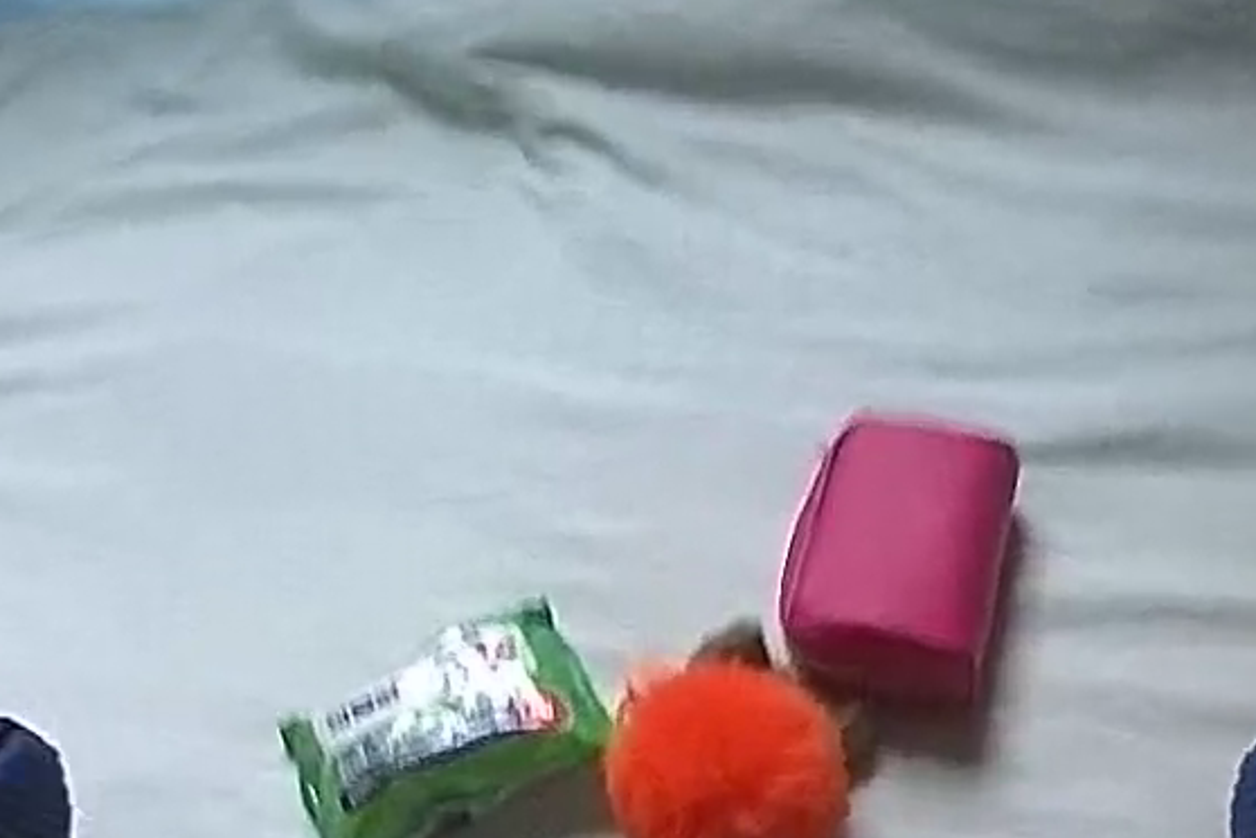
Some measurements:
<question>left or right: which way does the green packet go to reach the pink pouch?</question>
<answer>right</answer>
<question>Is the green packet too wide for gripper fingers that max out at 0.03m? (yes/no)</question>
<answer>yes</answer>
<question>To get to the green packet, must the orange pompom move right or left in the picture?</question>
<answer>left</answer>
